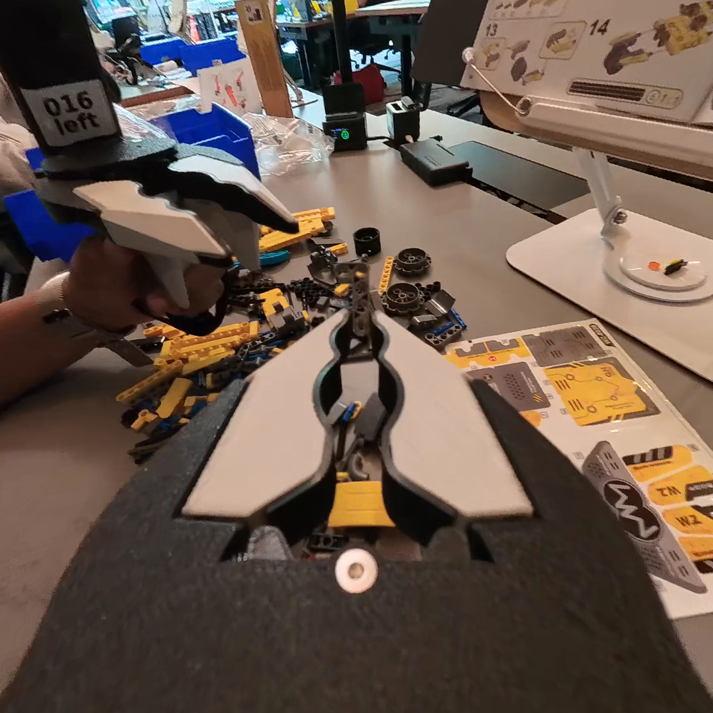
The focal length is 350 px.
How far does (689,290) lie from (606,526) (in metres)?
0.331

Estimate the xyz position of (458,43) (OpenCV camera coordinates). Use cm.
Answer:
(8.8, -27.0, 29.5)

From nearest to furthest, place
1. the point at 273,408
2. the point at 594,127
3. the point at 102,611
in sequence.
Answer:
the point at 102,611 < the point at 273,408 < the point at 594,127

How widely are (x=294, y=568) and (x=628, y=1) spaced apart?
0.316 meters

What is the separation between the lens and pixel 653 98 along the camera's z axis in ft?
0.621

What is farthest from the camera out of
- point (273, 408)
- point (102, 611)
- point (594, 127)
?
point (594, 127)

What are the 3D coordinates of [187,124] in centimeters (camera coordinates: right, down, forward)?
(-27.5, -37.9, 57.1)

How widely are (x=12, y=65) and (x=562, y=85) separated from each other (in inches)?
12.28

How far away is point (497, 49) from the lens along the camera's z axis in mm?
265

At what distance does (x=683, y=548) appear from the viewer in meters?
0.177

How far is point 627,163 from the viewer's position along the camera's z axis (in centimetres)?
58.4

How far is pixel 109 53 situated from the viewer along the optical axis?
5.609ft

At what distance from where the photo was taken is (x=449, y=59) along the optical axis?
0.306 m

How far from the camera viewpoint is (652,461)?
20.8cm

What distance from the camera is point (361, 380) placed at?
279 millimetres

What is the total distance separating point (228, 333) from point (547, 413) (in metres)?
0.275

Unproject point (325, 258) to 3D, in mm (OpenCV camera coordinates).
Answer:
(-34, -106, 378)

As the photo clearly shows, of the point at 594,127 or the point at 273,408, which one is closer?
the point at 273,408

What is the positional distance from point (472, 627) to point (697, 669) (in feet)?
0.628

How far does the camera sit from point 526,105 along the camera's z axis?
244 mm

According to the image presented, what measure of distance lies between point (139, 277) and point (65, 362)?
0.481 feet

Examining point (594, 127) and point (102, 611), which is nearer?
point (102, 611)
